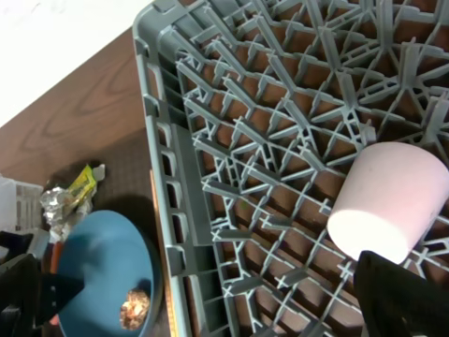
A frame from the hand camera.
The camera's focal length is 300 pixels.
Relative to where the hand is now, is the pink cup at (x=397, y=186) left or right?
Right.
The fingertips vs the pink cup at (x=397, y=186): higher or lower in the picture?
Lower.
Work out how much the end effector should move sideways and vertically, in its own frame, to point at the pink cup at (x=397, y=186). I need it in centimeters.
14.6 cm to the right, 3.6 cm down.
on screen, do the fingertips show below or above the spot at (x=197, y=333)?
Above.
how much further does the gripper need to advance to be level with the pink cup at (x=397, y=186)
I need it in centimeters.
12.8 cm.
